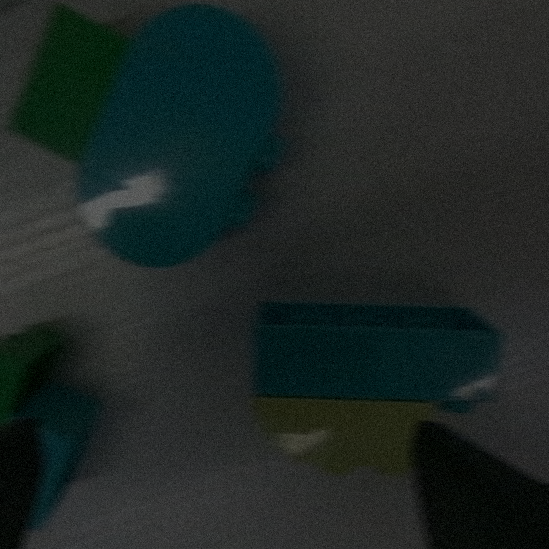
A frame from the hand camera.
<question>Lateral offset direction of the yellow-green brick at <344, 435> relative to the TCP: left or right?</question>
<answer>right</answer>
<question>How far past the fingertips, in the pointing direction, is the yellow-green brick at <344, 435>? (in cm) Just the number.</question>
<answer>1.5</answer>
